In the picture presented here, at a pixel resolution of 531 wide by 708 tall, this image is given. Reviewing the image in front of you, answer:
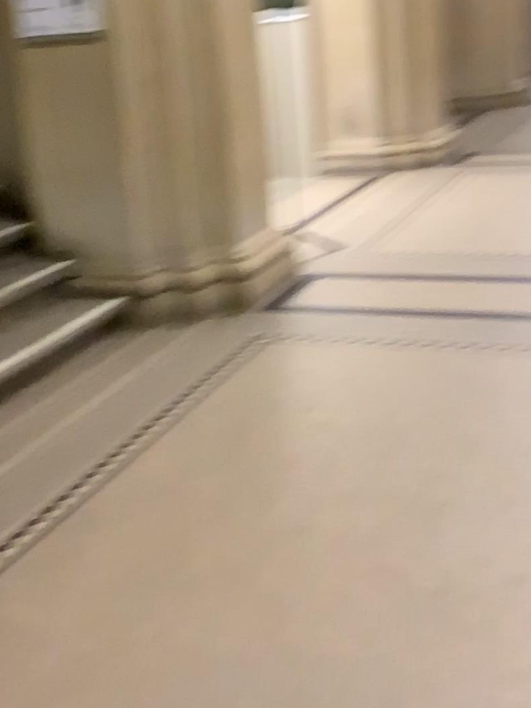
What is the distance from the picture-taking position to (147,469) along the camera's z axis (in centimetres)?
353

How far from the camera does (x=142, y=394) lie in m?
4.17

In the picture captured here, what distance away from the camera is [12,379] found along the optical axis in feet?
14.2

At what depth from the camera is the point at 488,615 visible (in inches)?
102

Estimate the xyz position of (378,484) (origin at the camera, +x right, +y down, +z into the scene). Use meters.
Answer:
(0.34, 0.40, 3.29)

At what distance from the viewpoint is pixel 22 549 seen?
3.08 metres

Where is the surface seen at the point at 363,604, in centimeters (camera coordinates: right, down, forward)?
(24, 61, 267)

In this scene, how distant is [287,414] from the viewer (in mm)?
3878

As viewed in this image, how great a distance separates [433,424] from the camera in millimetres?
3695

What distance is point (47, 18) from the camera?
475 centimetres

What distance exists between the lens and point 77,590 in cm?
285

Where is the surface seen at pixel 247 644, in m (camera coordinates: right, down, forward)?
(-0.04, 0.68, 2.55)
